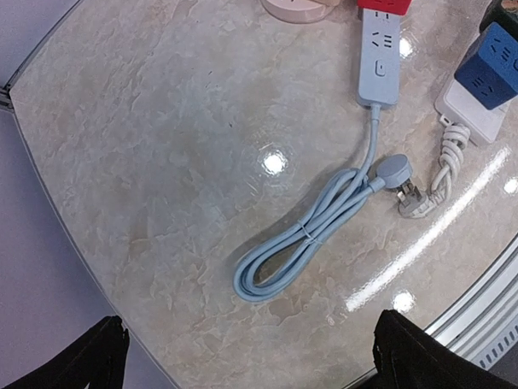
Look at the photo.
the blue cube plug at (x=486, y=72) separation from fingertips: 29.9cm
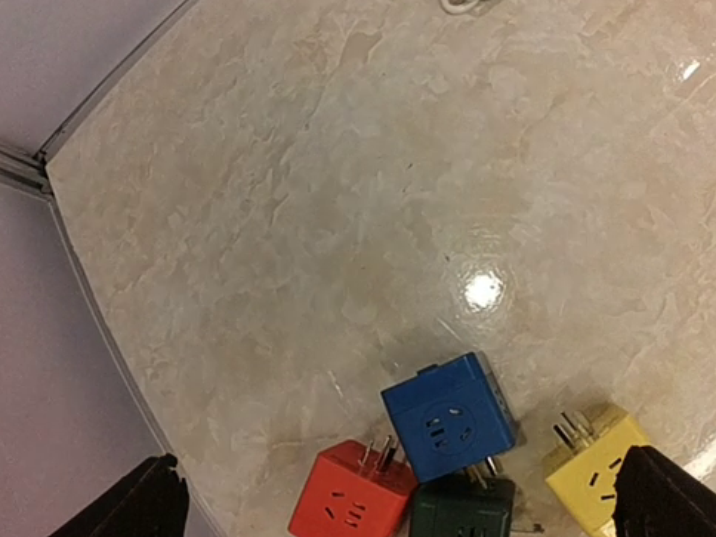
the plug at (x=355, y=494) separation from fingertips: 20.9cm
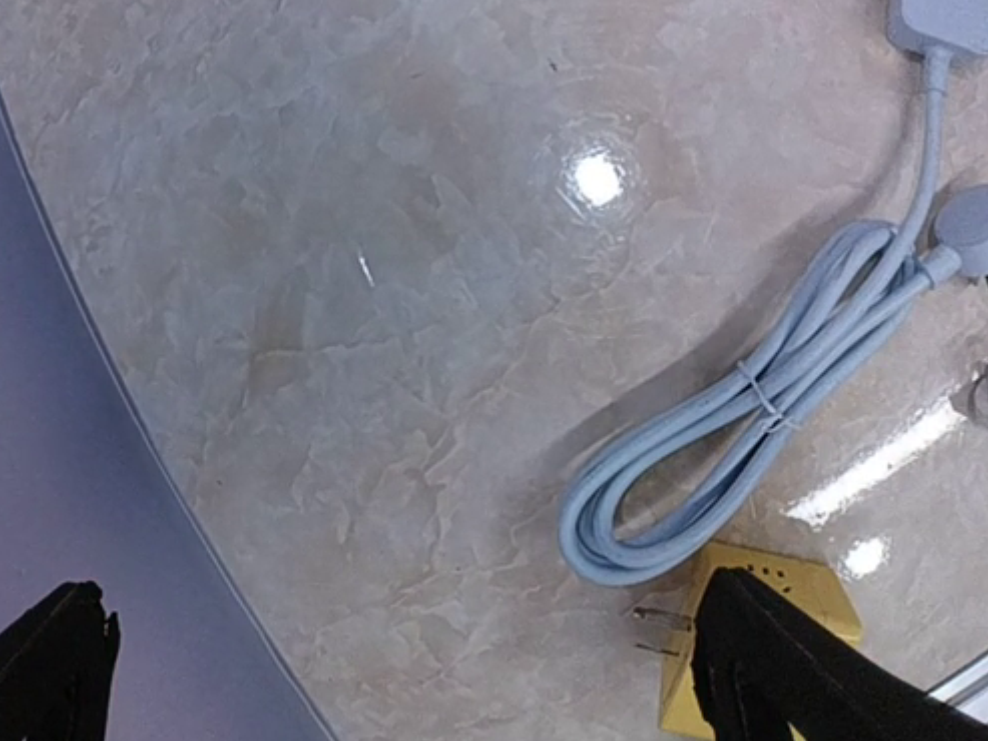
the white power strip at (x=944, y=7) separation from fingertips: 27.5cm
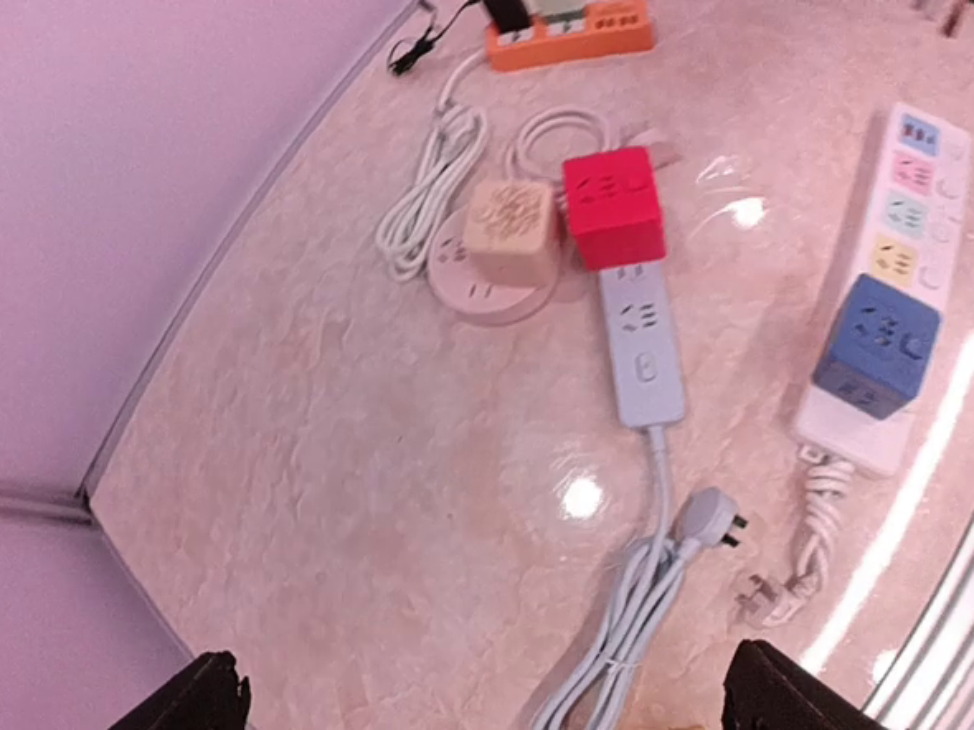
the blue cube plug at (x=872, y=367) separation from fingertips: 28.7cm
